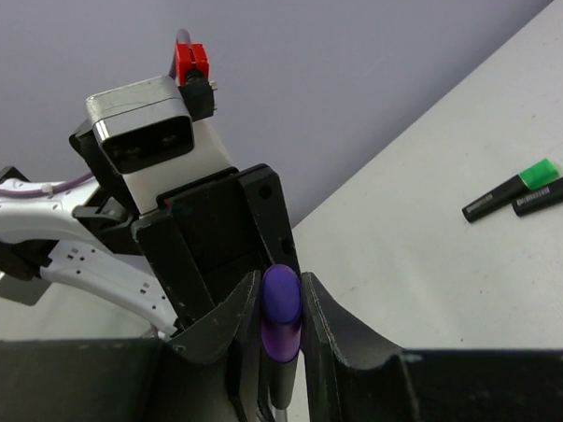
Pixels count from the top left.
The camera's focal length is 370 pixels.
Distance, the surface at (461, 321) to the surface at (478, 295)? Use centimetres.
3.3 cm
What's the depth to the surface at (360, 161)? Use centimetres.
75.9 cm
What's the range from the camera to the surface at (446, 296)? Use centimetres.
40.7 cm
